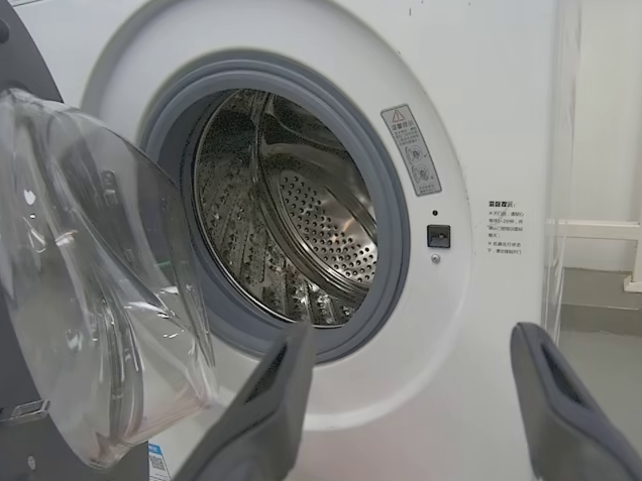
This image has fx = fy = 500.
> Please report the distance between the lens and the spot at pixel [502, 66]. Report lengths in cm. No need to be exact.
38 cm
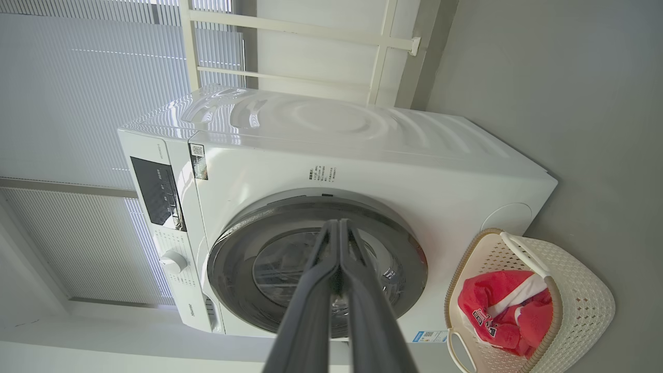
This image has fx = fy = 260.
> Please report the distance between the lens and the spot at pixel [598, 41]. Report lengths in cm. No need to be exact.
44 cm
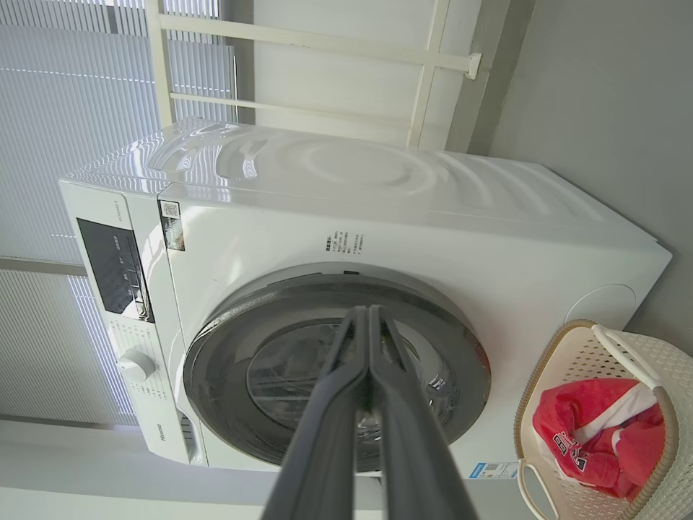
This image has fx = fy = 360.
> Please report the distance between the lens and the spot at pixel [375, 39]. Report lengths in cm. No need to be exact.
127 cm
